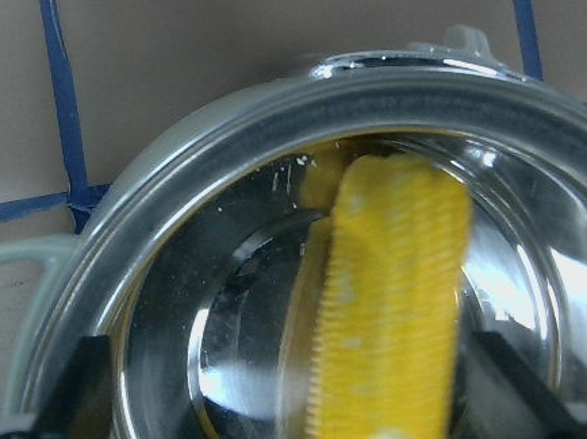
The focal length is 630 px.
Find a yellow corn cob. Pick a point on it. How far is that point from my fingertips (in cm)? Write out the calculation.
Where the fingertips would meet: pixel (284, 352), depth ≈ 16.0 cm
Yellow corn cob: pixel (387, 320), depth ≈ 23.1 cm
Forward = object depth − fingertip depth = 23.1 − 16.0 = 7.1 cm
Right of the fingertips ≈ 4.3 cm
Down from the fingertips ≈ 1.4 cm
Distance = √(forward² + right² + down²) = √(7.1² + 4.3² + 1.4²) = 8.4 cm
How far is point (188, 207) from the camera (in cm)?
18.4
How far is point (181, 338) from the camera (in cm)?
26.7
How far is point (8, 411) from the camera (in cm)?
17.8
